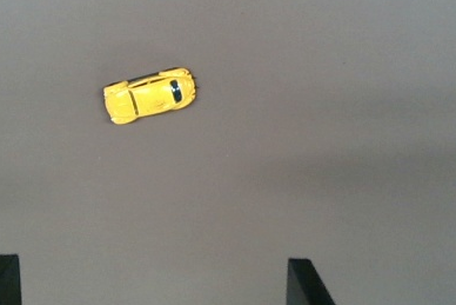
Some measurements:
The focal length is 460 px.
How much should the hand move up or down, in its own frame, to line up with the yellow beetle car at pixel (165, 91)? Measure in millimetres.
up by 32 mm
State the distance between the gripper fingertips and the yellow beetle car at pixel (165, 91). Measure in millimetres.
349 mm
